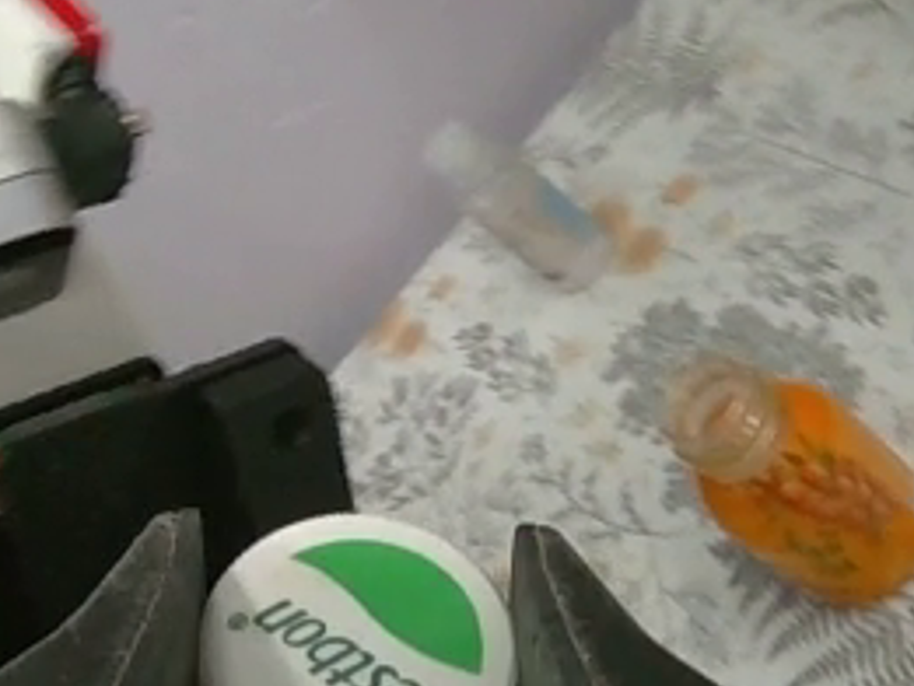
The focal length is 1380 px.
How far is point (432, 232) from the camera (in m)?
0.903
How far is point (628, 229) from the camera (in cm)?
74.3
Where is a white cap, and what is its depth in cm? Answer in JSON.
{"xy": [355, 635], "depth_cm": 11.6}
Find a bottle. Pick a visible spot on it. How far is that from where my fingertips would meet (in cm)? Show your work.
Where the fingertips would meet: at (370, 549), depth ≈ 14.9 cm
Bottle: at (796, 477), depth ≈ 47.6 cm
Forward = object depth − fingertip depth = 47.6 − 14.9 = 32.7 cm
Right of the fingertips ≈ 14.5 cm
Down from the fingertips ≈ 1.7 cm
Distance = √(forward² + right² + down²) = √(32.7² + 14.5² + 1.7²) = 35.8 cm
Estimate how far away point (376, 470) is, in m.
0.797
